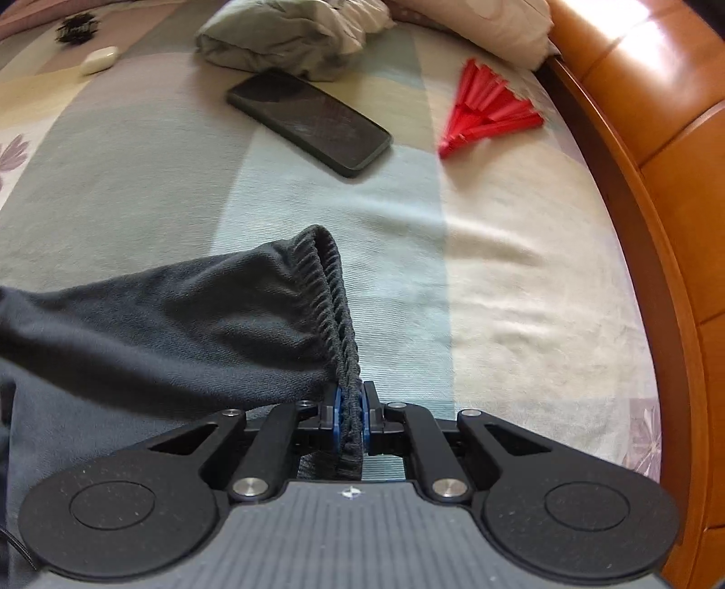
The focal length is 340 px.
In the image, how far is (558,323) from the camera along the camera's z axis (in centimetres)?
26.1

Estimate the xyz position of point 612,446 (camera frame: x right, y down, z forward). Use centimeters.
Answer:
(24.5, 12.8, 23.0)

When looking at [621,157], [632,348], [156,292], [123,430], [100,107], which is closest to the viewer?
[123,430]

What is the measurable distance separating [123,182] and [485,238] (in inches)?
11.98

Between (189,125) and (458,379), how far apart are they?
303mm

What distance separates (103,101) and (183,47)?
0.431ft

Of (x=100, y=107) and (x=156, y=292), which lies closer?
(x=156, y=292)

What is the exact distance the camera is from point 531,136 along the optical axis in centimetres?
37.6

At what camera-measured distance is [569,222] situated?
1.068 feet

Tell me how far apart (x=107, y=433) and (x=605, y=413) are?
0.377 meters

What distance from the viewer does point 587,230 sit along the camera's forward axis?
33.4cm

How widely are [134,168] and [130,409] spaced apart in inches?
7.59

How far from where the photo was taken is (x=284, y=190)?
24.1 cm

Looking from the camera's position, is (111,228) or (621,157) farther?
(621,157)

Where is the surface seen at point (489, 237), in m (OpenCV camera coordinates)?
(0.119, -0.065, 0.274)

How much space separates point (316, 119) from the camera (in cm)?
27.0

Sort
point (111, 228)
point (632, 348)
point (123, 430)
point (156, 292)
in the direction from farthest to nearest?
point (632, 348) > point (111, 228) > point (156, 292) > point (123, 430)

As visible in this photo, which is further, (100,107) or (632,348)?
(632,348)

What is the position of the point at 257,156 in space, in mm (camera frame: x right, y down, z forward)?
(-78, -125, 246)

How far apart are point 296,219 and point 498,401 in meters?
0.194

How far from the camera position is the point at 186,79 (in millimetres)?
259

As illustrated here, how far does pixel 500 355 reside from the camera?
233 millimetres

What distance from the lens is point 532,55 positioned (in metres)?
0.412
